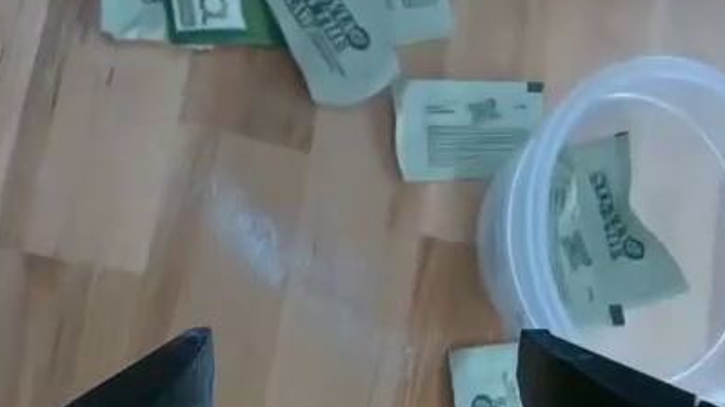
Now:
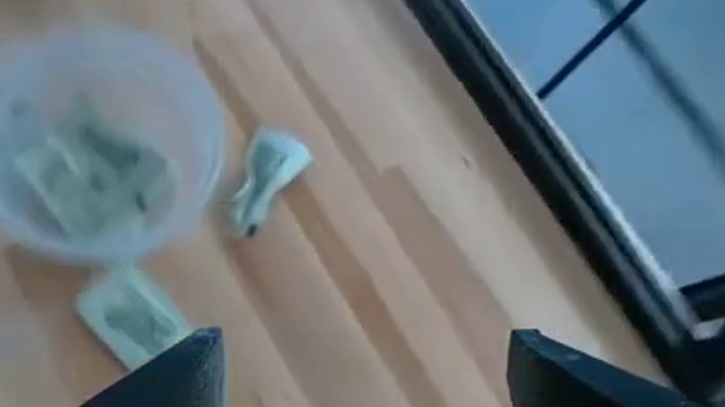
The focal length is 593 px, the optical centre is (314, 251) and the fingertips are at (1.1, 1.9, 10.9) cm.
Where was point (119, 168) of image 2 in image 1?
[613, 252]
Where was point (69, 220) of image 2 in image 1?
[539, 261]
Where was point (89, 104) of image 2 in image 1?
[627, 151]
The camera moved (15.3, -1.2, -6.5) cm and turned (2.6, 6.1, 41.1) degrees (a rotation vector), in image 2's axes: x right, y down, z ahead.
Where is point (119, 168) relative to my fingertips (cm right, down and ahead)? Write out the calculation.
Match in image 1: (613, 252)
Lens distortion: small
With the camera's turn undone = (613, 252) rotated by (-2.6, -6.1, -41.1) degrees = (481, 110)
Shift in x = 481 - 119 = 362 px
Pixels from centre = 481 - 314 = 167 px
Depth = (focal length · move right - pixels from centre · move ahead) / shift = (593 · 15.3 - 167 · (-6.5)) / 362 = (9072.9 - (-1085.5)) / 362 = 10158.4 / 362 = 28.1 cm
Right of the camera = (x - centre x) · depth / focal length = (119 - 314) · 28.1 / 593 = -9.2 cm
Down from the camera = (y - centre y) · depth / focal length = (168 - 251) · 28.1 / 593 = -3.9 cm
From the fingertips = (right, down, depth) - fingertips = (-9.2, -3.9, 28.1) - (1.1, 1.9, 10.9) = (-10.3, -5.8, 17.2) cm
Between the fingers? no
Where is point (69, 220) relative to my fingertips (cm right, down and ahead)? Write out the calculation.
Match in image 1: (539, 261)
Lens distortion: small
With the camera's turn undone = (539, 261) rotated by (-2.6, -6.1, -41.1) degrees = (436, 161)
Shift in x = 436 - 69 = 367 px
Pixels from centre = 436 - 314 = 122 px
Depth = (focal length · move right - pixels from centre · move ahead) / shift = (593 · 15.3 - 122 · (-6.5)) / 367 = (9072.9 - (-793)) / 367 = 9865.9 / 367 = 26.9 cm
Right of the camera = (x - centre x) · depth / focal length = (69 - 314) · 26.9 / 593 = -11.1 cm
Down from the camera = (y - centre y) · depth / focal length = (220 - 251) · 26.9 / 593 = -1.4 cm
From the fingertips = (right, down, depth) - fingertips = (-11.1, -1.4, 26.9) - (1.1, 1.9, 10.9) = (-12.2, -3.3, 16.0) cm
Between the fingers? no
